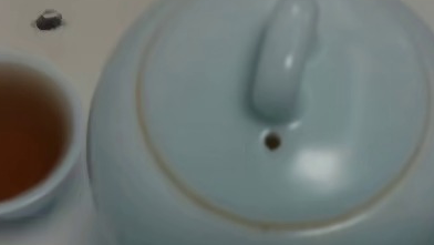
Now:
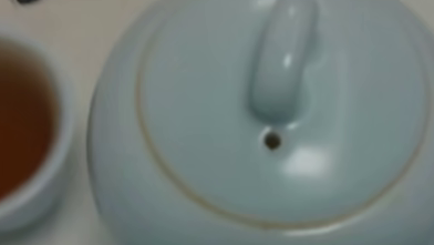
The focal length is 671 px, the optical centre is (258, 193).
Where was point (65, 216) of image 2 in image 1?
[62, 215]
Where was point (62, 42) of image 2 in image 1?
[73, 67]
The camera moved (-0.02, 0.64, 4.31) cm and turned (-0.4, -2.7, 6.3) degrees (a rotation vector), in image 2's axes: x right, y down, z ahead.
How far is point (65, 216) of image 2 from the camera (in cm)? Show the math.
Match in image 1: (62, 215)
Lens distortion: small
Corrected for the turn = (62, 215) rotated by (0.4, 2.7, -6.3) degrees = (99, 229)
Disparity in x = 99 − 65 = 34 px
Pixels from centre = 99 − 258 = -159 px
Depth = (focal length × move right − pixels from centre × move ahead) ÷ disparity = (671 × (-0.02) − (-159) × 4.31) ÷ 34 = (-13.42 − (-685.29)) ÷ 34 = 671.87 ÷ 34 = 19.8 cm
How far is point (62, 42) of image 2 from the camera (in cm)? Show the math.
Match in image 1: (73, 67)
Lens distortion: small
Corrected for the turn = (73, 67) rotated by (0.4, 2.7, -6.3) degrees = (94, 83)
Disparity in y = 83 − 42 = 41 px
Pixels from centre = 83 − 193 = -110 px
Depth = (focal length × move down − pixels from centre × move ahead) ÷ disparity = (671 × 0.64 − (-110) × 4.31) ÷ 41 = (429.44 − (-474.1)) ÷ 41 = 903.54 ÷ 41 = 22.0 cm
